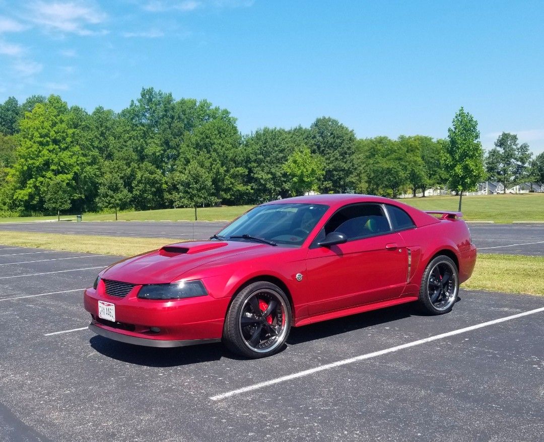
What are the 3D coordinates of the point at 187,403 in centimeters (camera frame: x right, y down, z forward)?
(-61, 132, 382)

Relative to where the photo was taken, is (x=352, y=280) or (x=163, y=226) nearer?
(x=352, y=280)

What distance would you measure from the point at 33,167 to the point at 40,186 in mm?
3519

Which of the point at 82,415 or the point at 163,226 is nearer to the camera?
the point at 82,415

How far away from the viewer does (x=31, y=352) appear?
17.7ft

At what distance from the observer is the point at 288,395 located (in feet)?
12.9

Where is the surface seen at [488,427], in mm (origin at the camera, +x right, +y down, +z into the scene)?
(1371, 1304, 3350)

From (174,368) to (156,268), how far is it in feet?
3.00

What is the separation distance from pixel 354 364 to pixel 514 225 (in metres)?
25.4

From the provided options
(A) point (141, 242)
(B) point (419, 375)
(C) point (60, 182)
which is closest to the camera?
(B) point (419, 375)

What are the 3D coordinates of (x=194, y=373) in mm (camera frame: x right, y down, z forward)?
(-664, 1304, 4520)

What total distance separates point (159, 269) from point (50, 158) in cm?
7758

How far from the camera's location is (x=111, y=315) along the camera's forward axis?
4.85 meters

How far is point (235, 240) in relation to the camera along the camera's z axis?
5.83m

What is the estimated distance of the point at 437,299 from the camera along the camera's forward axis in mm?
6629

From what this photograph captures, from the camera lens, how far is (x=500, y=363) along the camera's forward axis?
4605mm

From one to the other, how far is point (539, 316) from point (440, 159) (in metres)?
37.2

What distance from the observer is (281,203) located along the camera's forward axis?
21.1 ft

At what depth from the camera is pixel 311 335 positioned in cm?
577

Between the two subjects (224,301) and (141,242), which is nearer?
(224,301)

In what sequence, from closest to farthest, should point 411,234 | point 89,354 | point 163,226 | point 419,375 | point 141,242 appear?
point 419,375
point 89,354
point 411,234
point 141,242
point 163,226

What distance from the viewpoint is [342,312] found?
18.3 ft

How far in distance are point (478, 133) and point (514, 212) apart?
8171 mm
